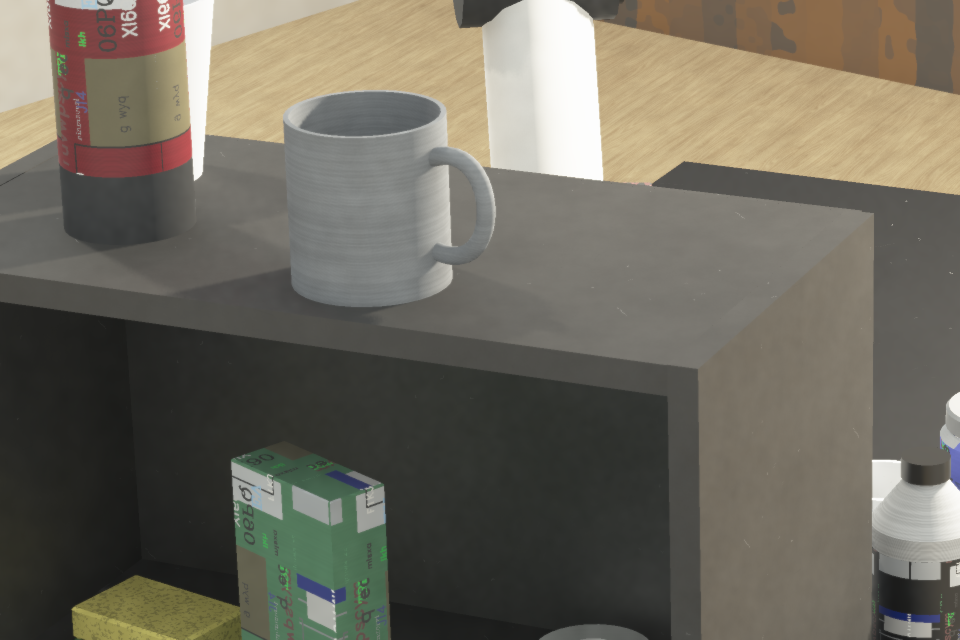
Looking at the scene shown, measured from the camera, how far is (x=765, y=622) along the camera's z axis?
1.98m

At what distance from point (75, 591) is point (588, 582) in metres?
0.33

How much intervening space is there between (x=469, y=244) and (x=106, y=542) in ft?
1.61

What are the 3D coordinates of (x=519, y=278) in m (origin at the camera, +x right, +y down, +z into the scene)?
(0.021, -0.023, 1.977)

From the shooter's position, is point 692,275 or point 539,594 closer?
point 692,275

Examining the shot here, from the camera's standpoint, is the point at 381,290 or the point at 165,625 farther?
the point at 165,625

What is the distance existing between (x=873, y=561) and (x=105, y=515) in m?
0.49

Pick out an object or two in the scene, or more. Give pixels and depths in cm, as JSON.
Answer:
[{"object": "mug", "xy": [375, 198], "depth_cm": 192.1}]

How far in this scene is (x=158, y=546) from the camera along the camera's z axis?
2.36m

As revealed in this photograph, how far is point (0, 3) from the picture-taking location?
20.637 feet

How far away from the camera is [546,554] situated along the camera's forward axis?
2.23 metres

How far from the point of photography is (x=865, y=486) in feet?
6.91

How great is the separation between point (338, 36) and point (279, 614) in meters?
4.72

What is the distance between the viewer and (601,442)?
2.19 metres

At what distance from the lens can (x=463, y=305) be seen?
194.0 centimetres

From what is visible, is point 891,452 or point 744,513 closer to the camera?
point 744,513

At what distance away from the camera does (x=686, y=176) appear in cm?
313.9

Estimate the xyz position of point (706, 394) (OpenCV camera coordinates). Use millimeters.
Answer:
(116, 38, 1854)
